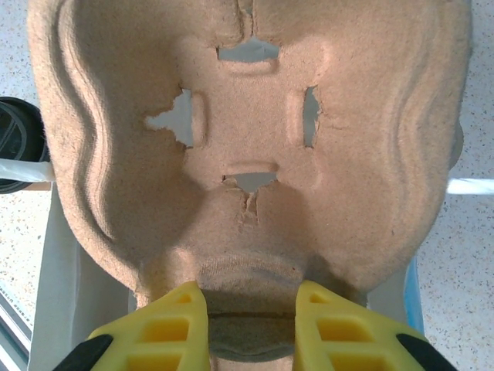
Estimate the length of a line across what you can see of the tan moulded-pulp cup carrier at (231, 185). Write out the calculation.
Real span: about 10.0 cm
Opposite edges: (57, 185), (445, 185)
Apparent span = 445 - 57 = 388 px
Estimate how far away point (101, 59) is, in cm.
7.3
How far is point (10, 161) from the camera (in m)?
0.25
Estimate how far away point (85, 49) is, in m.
0.07
